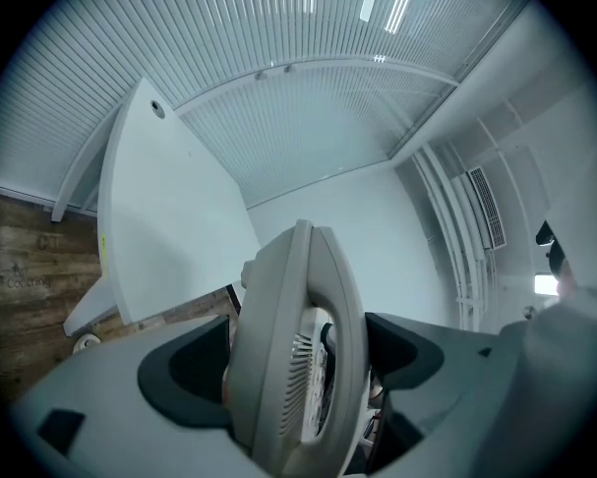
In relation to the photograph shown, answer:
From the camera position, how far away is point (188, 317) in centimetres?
92.5

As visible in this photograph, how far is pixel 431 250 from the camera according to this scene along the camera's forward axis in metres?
1.562

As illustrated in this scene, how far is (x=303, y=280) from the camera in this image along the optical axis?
0.309ft

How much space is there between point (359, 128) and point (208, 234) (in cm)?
109.3

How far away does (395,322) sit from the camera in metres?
0.070

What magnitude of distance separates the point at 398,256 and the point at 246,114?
1852 mm

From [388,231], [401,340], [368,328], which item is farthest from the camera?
[388,231]

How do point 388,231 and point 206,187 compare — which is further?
point 388,231

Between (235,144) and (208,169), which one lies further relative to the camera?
(235,144)

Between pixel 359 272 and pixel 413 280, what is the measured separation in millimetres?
791

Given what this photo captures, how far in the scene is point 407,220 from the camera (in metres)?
1.567

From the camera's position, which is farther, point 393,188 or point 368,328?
point 393,188

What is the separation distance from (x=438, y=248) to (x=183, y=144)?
2.610 m

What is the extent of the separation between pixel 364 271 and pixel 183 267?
154.9 centimetres

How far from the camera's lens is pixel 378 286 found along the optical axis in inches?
57.39

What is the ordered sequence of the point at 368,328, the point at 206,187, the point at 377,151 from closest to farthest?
the point at 368,328
the point at 206,187
the point at 377,151

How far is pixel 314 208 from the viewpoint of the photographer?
1.460m

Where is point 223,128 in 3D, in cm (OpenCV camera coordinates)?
(-32.7, -48.4, 52.7)

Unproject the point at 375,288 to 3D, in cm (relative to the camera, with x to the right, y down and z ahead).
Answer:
(83.2, 53.8, 145.3)

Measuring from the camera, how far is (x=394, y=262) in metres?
1.499

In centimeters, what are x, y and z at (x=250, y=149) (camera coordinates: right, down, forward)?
(-26.3, -49.2, 72.5)

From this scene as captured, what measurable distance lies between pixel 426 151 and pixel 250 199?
1.922 m

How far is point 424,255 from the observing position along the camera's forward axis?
60.93 inches
